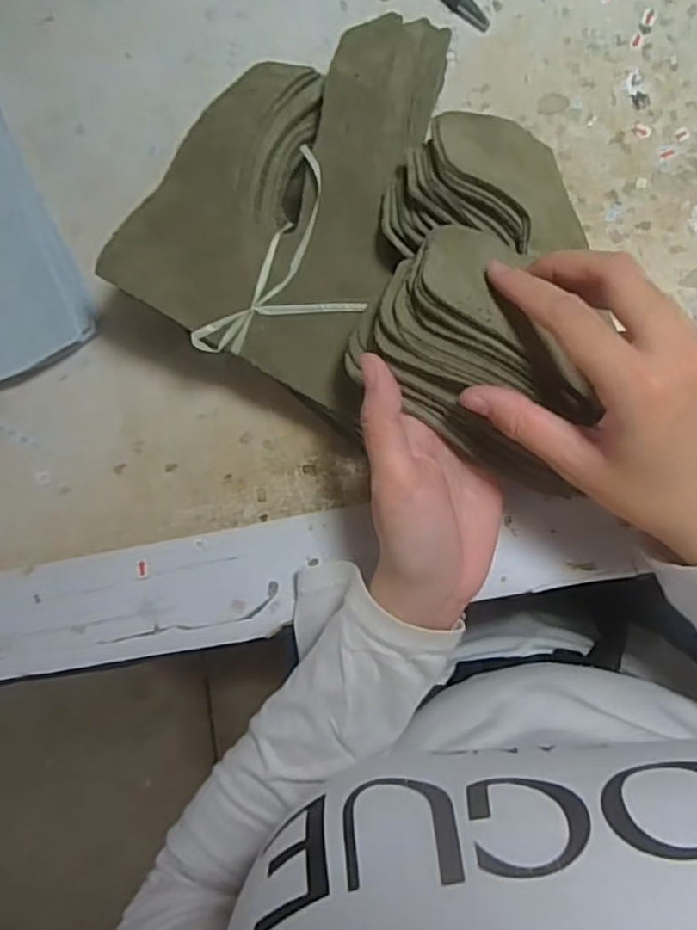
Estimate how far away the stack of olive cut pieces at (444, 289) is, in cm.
29.5
